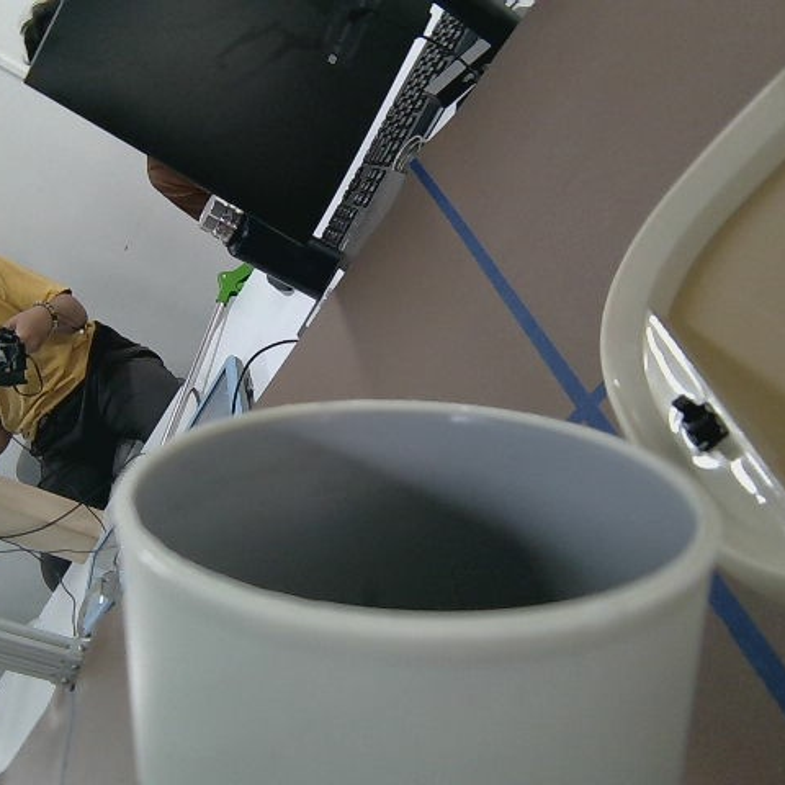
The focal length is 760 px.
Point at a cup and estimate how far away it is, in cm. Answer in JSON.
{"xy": [383, 592], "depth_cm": 14.9}
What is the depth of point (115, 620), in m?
0.988
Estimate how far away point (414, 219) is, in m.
0.688
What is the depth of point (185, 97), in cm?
73.5
